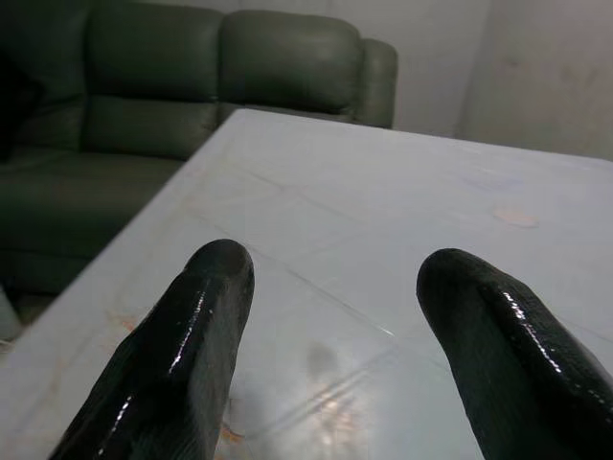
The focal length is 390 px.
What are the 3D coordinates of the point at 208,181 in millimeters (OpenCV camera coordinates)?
(-116, -54, 447)

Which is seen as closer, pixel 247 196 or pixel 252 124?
pixel 247 196

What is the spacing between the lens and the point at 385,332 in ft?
0.82

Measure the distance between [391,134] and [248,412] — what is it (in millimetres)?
757

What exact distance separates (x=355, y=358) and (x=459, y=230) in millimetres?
231

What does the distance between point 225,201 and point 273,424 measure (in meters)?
0.26

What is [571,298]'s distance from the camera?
31.2 cm

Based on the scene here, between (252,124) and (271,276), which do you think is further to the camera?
(252,124)

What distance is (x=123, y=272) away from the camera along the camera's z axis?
275 mm

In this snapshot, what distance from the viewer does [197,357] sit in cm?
6.2

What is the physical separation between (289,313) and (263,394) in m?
0.07

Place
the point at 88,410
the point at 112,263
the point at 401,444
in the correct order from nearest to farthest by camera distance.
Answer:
1. the point at 88,410
2. the point at 401,444
3. the point at 112,263

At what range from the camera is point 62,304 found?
23.8 centimetres

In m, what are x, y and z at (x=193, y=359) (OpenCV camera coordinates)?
(-0.018, 0.020, 0.061)

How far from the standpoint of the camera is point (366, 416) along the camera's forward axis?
0.634ft

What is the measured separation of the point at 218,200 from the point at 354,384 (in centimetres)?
25.4

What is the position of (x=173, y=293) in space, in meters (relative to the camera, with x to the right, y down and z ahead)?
(-0.026, 0.012, 0.073)

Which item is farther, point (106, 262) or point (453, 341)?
point (106, 262)

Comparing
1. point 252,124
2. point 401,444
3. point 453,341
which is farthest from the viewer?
point 252,124

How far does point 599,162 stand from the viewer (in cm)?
79.6

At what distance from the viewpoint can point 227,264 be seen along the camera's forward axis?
88 millimetres

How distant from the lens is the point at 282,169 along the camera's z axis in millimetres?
514

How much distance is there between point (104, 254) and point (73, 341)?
94mm
